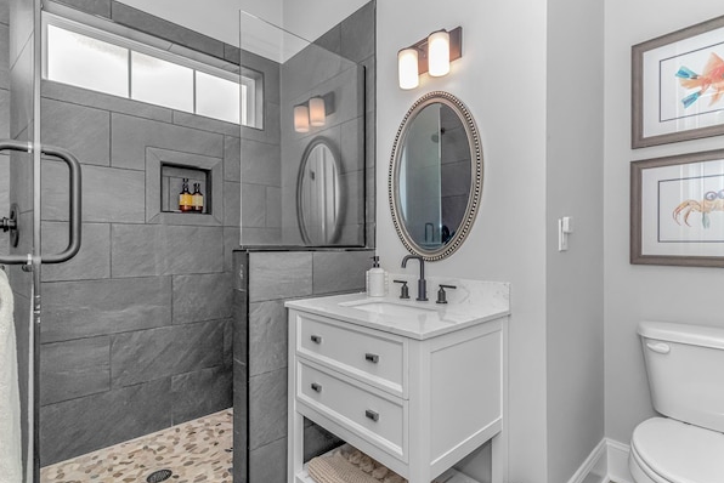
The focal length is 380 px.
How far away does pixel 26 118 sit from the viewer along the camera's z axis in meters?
0.97

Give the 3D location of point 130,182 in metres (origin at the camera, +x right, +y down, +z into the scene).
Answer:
(-1.36, -0.35, 2.23)

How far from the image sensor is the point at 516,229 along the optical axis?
1524 millimetres

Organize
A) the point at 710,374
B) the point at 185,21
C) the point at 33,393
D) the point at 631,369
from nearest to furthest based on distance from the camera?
the point at 33,393 < the point at 710,374 < the point at 631,369 < the point at 185,21

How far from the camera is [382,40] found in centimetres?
214

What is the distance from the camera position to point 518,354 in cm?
153

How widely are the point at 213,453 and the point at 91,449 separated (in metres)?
0.67

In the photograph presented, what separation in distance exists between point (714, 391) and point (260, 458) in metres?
1.90

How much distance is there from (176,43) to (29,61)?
1.70 meters

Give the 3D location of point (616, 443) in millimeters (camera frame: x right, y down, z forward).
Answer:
(1282, 1019, 1881)

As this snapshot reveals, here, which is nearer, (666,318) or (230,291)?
(666,318)

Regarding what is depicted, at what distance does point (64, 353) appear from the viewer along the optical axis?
80.1 inches

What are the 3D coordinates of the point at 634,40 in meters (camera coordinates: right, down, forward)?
(1.32, -0.97, 1.81)

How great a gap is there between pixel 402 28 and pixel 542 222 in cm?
130

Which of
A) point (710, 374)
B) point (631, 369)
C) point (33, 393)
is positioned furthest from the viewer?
point (631, 369)

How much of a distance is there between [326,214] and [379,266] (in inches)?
18.1

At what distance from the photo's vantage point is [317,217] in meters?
2.25

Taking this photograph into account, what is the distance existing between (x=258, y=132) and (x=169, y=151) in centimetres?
58

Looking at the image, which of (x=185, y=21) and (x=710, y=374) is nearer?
(x=710, y=374)

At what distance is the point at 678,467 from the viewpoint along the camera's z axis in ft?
4.13

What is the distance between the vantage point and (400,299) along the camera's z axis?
1.92 meters

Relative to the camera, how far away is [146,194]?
2281 millimetres
